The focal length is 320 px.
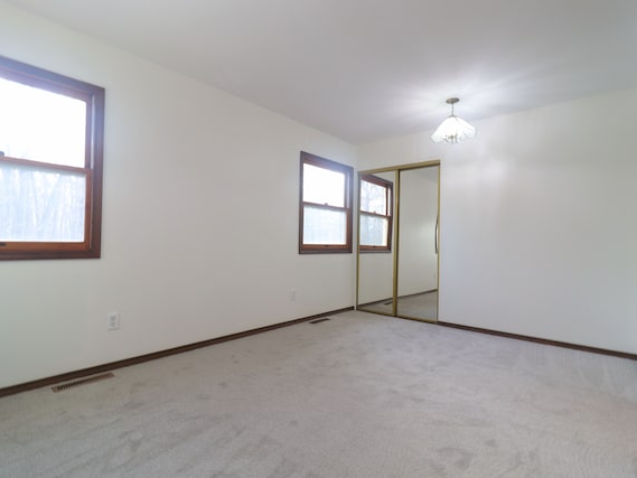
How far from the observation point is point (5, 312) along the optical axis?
208 centimetres

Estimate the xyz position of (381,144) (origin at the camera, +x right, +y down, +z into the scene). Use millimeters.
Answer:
(907, -1356, 4673)

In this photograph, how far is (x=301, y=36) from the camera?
7.71ft

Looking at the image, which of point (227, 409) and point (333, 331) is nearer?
point (227, 409)

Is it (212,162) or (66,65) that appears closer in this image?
(66,65)

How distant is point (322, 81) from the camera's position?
299 cm

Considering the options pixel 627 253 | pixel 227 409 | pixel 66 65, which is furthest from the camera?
pixel 627 253

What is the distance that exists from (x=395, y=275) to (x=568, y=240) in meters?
2.01

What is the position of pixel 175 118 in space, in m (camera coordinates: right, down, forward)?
(-1.27, -1.07, 2.88)

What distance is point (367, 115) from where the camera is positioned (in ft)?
12.3

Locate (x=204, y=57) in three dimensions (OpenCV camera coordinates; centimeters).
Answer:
(-94, -149, 266)

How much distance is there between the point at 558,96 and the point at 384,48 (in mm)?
1965

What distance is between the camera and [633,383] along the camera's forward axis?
2352 mm

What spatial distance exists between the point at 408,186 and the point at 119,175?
3.42 m

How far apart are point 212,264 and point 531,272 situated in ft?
10.8

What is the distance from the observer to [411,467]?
4.74ft

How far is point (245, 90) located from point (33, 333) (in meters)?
2.63

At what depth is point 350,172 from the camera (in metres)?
4.87

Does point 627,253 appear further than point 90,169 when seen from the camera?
Yes

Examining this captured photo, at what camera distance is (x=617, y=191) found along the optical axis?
9.81 ft

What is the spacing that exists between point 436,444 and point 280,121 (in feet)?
11.3

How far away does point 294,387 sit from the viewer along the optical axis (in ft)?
7.26

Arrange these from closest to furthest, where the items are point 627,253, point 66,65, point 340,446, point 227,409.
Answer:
point 340,446
point 227,409
point 66,65
point 627,253
